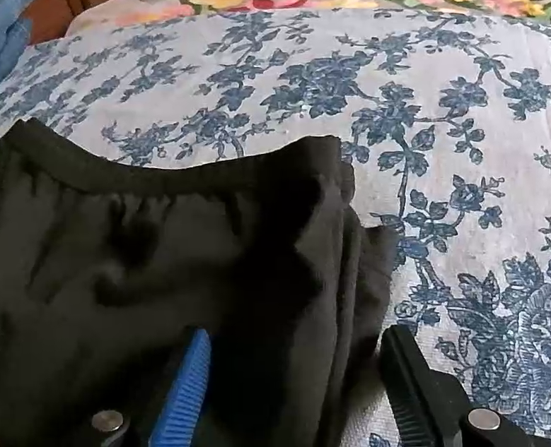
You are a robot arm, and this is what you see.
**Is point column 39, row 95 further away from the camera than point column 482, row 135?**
yes

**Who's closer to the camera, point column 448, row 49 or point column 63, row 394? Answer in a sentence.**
The closer one is point column 63, row 394.

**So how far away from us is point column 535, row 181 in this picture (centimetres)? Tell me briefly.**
Around 16.6 centimetres.

